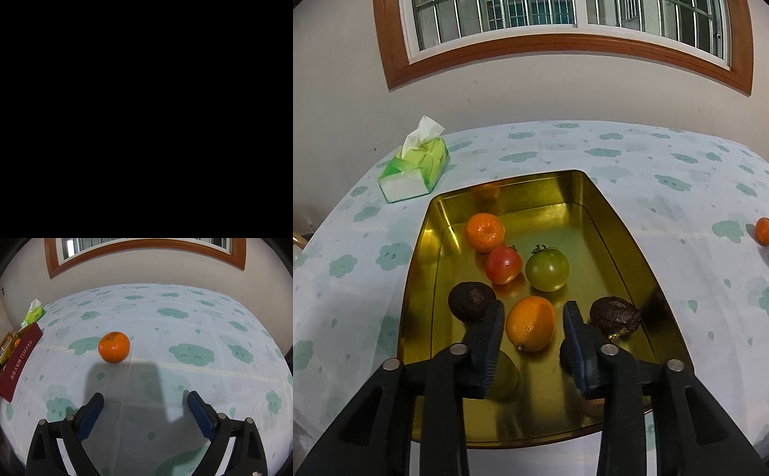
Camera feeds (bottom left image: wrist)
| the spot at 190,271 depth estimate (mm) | 477 |
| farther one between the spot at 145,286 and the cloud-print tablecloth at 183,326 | spot at 145,286 |
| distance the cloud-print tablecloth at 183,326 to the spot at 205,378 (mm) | 113 |
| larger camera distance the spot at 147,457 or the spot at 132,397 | spot at 132,397 |
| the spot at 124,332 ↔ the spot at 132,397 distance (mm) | 117 |
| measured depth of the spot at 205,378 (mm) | 128 |
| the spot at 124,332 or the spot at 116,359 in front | spot at 116,359 |
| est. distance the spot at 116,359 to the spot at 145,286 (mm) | 417 |
